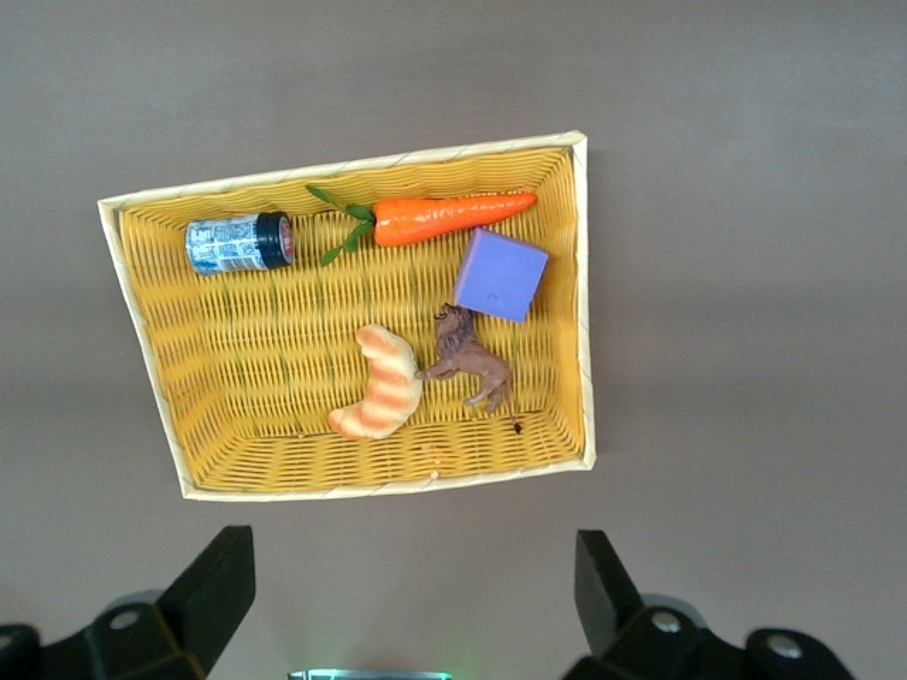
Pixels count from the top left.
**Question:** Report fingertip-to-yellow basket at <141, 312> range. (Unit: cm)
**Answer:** approx. 40.2 centimetres

